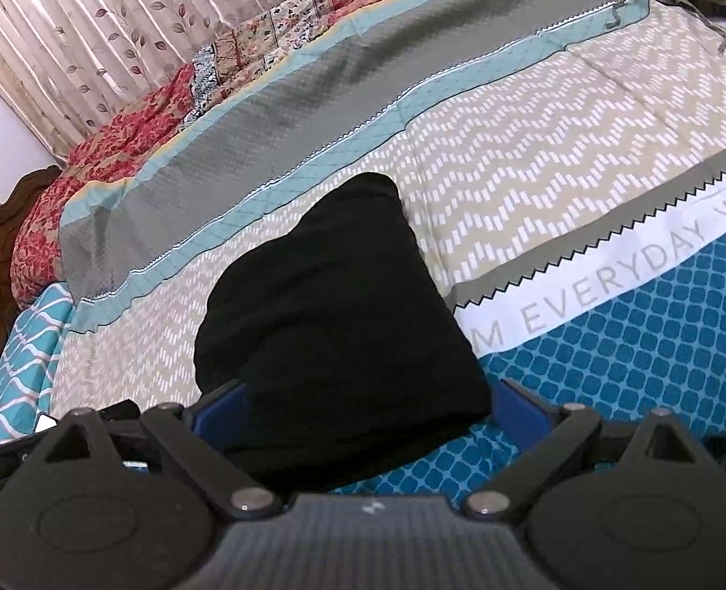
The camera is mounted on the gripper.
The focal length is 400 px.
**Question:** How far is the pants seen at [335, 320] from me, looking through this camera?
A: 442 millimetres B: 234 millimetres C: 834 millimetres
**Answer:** B

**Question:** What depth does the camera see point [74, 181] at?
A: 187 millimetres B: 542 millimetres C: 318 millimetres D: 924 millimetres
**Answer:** D

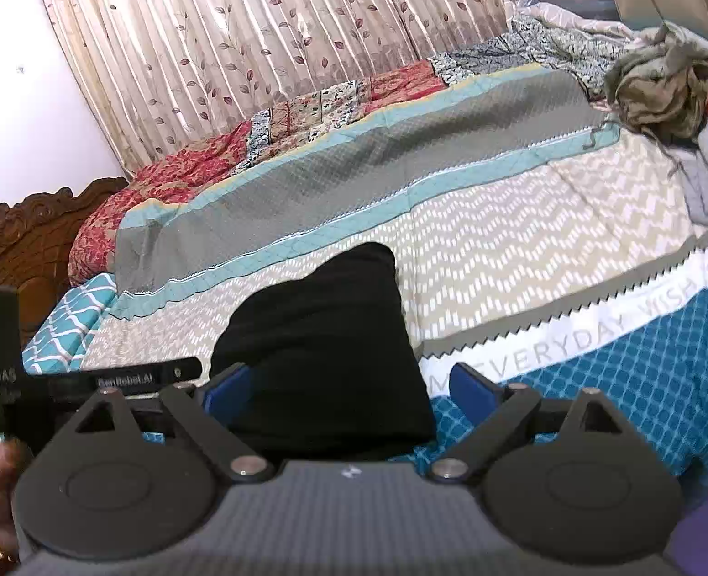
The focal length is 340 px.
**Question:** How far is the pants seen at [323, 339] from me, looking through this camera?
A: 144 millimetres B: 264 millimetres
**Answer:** B

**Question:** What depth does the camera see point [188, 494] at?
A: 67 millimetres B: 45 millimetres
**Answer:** B

